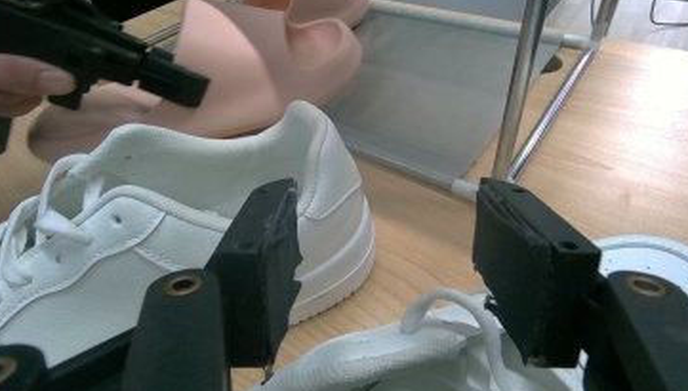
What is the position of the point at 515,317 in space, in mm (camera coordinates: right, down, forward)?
(36, 25, 85)

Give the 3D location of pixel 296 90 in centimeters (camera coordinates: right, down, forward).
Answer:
(-3.6, -8.1, 31.8)

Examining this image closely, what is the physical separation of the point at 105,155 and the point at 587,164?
0.307m

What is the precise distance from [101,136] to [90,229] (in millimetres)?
141

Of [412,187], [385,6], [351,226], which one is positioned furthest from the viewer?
[385,6]

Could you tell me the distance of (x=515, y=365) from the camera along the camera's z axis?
0.129 m

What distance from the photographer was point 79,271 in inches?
6.75

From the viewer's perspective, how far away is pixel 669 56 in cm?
38.7

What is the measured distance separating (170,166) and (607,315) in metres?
0.203

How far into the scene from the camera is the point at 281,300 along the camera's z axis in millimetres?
84

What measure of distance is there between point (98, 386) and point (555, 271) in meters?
0.077

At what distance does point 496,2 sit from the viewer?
1.604 metres

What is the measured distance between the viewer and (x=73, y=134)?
0.278 m

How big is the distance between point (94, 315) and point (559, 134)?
0.328 m

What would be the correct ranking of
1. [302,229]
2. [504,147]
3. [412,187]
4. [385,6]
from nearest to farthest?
[302,229], [504,147], [412,187], [385,6]

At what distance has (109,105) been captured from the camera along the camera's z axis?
29.3 centimetres

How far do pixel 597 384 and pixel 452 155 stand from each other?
0.256 metres

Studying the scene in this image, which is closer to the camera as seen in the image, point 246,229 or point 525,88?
point 246,229

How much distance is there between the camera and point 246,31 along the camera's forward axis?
0.955ft

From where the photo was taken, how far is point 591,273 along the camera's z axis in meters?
0.072

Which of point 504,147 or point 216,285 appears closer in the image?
point 216,285

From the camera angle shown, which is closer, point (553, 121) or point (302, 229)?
point (302, 229)

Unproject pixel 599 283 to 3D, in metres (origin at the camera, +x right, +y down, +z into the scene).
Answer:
(0.045, 0.015, 0.072)
